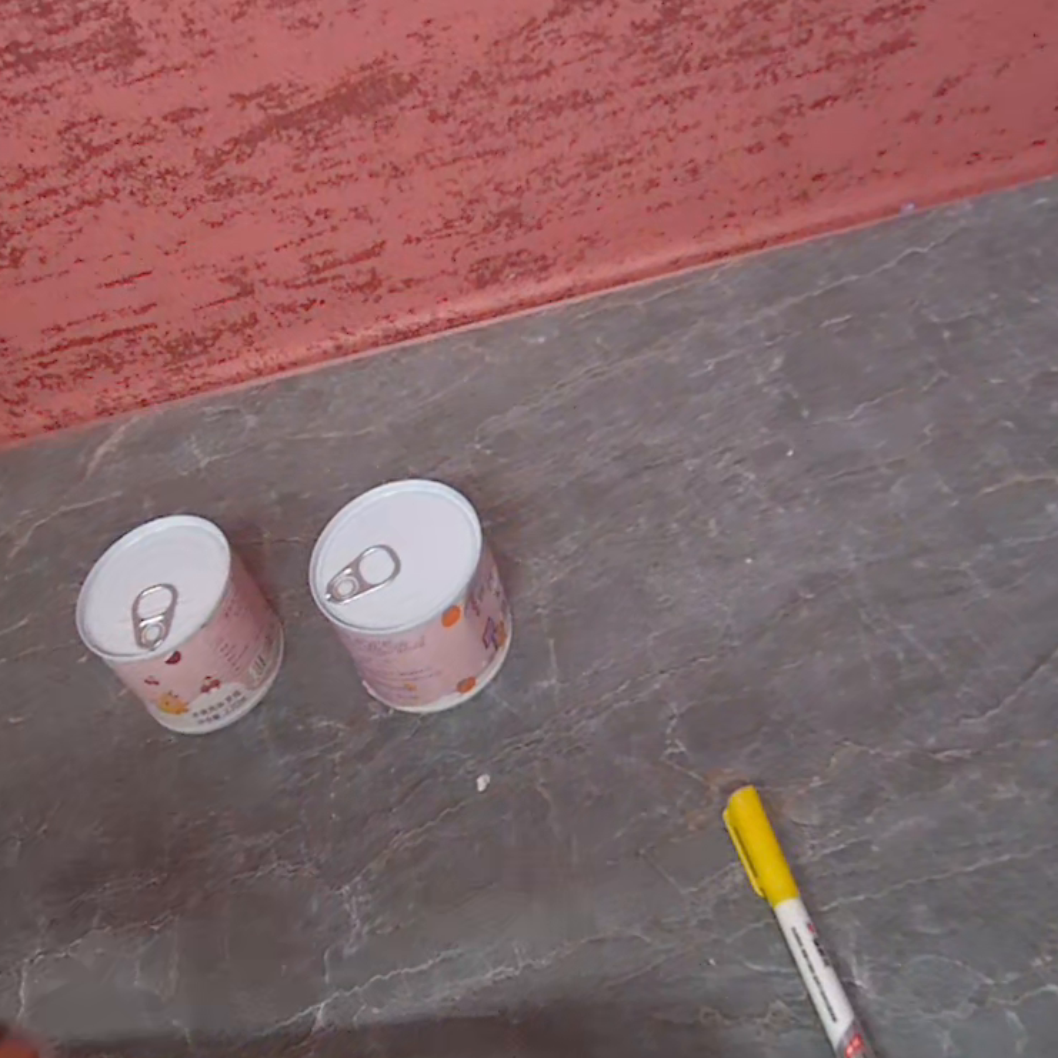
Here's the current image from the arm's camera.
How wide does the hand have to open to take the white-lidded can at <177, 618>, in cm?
Somewhere near 9.6 cm.
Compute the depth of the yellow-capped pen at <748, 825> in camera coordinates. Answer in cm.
Approximately 35.3 cm.
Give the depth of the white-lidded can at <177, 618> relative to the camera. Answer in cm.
42.0 cm, roughly.
